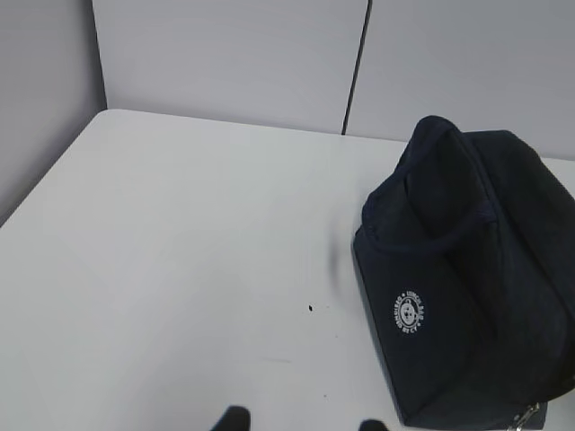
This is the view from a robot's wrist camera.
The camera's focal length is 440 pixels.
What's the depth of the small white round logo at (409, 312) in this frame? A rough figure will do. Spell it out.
thirty-seven centimetres

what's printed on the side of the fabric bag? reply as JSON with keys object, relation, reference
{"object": "round logo", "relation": "on", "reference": "fabric bag"}

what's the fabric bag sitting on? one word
Tabletop

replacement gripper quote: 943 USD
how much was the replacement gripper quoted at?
The replacement gripper was quoted at 943 USD.

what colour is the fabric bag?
dark navy, almost black

